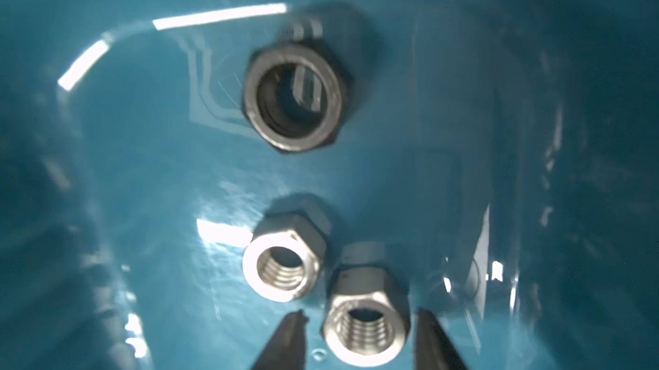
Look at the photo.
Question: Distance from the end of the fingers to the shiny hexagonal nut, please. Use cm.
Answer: Around 1.4 cm

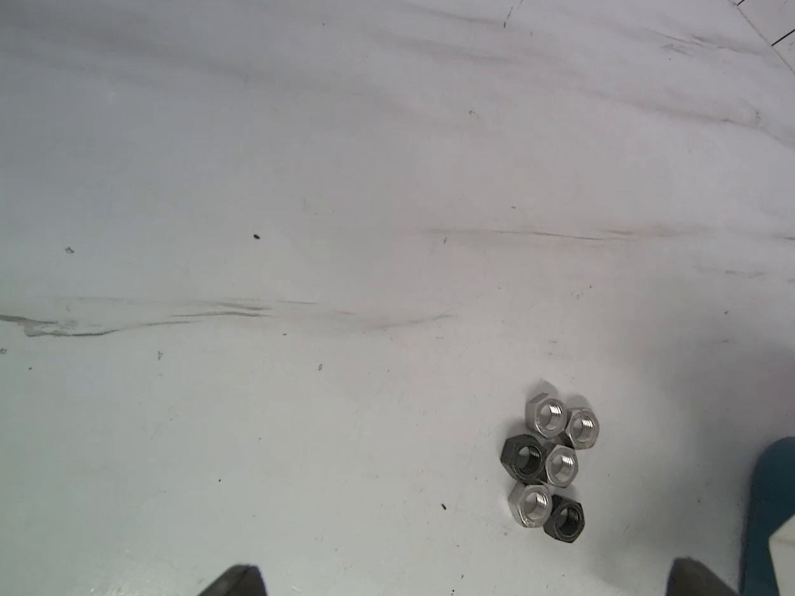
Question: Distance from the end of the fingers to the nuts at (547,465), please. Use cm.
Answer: Around 17.7 cm

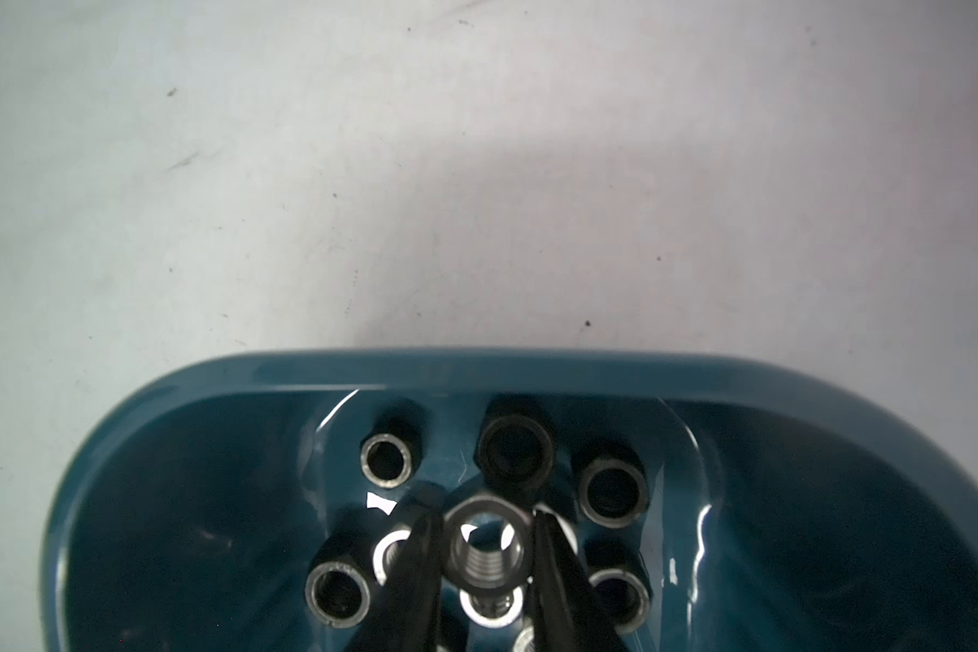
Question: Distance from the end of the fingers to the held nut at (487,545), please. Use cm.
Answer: Around 0.6 cm

